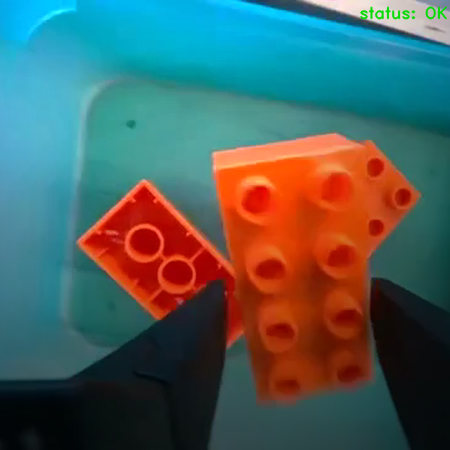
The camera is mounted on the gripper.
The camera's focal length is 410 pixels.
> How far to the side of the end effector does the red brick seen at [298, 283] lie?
Left by 3 mm.
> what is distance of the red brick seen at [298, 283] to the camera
About 96 mm.
